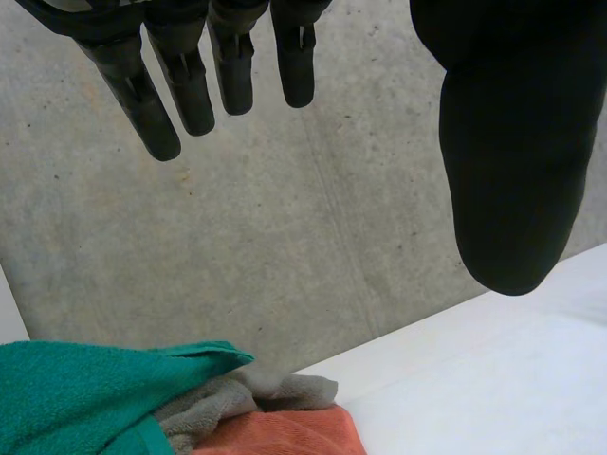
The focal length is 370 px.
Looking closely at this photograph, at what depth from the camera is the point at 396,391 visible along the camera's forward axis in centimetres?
51.3

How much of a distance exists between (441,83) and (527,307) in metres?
0.457

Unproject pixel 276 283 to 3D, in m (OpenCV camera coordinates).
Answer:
(-0.052, 0.099, 0.691)

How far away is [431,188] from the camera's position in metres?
0.744

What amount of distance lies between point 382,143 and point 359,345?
1.294 feet

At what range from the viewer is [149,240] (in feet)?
2.125

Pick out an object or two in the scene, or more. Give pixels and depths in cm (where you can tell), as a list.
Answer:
- teal towel [77, 389]
- grey cloth [238, 399]: 37.5 cm

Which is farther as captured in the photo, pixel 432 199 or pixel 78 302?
pixel 432 199

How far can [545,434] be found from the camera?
0.359 m

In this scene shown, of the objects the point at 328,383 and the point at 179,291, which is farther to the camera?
the point at 179,291

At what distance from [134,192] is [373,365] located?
502mm

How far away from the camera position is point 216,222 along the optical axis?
0.668m

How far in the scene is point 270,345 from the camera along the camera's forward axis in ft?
2.267

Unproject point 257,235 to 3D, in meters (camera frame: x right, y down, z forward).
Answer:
(-0.086, 0.009, 0.682)

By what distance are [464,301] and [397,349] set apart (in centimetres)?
20.8

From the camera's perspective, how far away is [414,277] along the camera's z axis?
74.1cm

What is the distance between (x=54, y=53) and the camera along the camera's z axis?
614 millimetres
